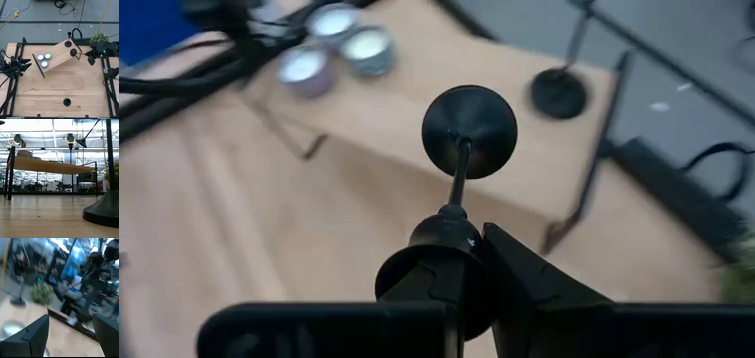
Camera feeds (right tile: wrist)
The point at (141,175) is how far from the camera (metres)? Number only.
0.573

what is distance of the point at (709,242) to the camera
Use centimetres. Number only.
41.8

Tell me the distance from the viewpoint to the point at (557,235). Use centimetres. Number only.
44.9

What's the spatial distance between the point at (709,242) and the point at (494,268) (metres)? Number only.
0.484

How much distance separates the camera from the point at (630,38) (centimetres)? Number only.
170.3

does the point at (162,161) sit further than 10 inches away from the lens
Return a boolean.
true

